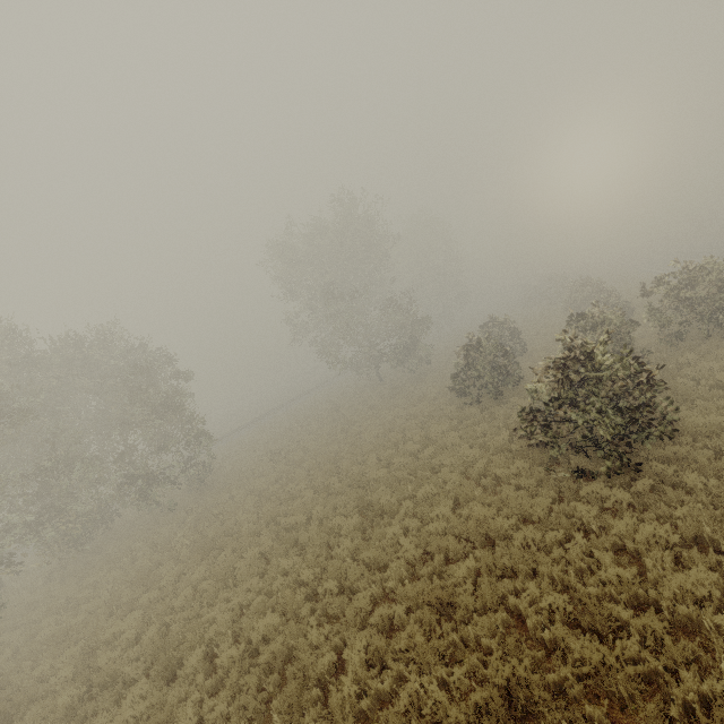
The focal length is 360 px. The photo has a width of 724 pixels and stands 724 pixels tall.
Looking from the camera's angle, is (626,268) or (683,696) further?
(626,268)

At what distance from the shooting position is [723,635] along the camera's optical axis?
5.32 m

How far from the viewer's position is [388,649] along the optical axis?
22.9ft

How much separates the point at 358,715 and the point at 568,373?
832cm

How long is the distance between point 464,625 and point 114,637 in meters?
10.6

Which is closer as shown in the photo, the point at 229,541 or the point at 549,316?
the point at 229,541

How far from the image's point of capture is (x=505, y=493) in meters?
10.5

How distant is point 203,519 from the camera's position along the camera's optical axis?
17.5 m

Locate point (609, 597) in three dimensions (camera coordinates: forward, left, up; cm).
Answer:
(643, -439, -419)

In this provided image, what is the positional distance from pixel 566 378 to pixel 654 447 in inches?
125

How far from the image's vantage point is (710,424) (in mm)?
9352

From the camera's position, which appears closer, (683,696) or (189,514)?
(683,696)

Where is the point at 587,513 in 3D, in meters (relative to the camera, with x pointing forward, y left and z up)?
(8.16, -5.09, -3.41)

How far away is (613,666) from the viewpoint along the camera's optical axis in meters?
5.07

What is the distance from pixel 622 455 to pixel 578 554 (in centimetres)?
264

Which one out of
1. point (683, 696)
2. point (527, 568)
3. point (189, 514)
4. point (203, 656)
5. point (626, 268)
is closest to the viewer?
point (683, 696)

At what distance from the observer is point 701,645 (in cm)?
534

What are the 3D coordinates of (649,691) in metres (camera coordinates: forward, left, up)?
(5.01, -3.98, -4.56)

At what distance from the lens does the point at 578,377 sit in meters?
9.00

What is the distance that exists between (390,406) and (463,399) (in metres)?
6.70

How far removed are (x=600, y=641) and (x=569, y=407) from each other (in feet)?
20.0

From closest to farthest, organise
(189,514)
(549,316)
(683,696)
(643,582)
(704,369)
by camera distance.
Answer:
(683,696) → (643,582) → (704,369) → (189,514) → (549,316)

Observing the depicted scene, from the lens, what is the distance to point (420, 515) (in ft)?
36.8
